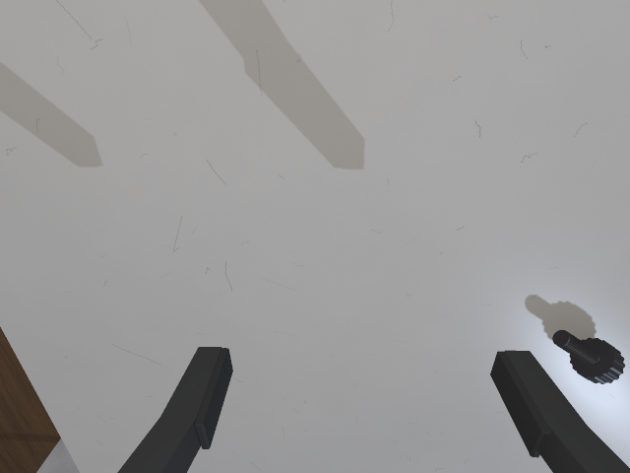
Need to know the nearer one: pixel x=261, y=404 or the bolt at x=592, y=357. the bolt at x=592, y=357
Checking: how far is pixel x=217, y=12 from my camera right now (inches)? 4.4 in
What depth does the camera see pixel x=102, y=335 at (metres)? 0.181 m
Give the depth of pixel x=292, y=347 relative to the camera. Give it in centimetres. 17.8 cm
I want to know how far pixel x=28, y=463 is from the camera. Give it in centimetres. 136.2 cm
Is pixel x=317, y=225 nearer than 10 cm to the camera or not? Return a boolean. false
